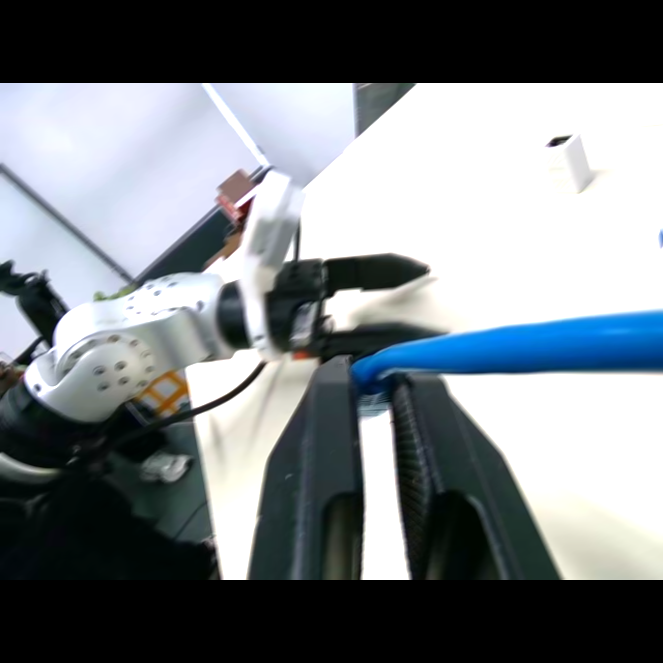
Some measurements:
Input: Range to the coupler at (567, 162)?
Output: 28.0 cm.
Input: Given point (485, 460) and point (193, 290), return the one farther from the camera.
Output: Point (193, 290).
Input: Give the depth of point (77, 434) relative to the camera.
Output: 27.6 cm.
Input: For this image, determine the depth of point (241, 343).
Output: 28.2 cm.
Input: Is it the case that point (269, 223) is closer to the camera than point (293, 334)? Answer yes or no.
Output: Yes.
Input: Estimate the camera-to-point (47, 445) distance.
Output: 27.2 cm.
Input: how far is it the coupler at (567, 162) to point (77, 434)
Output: 38.8 cm.
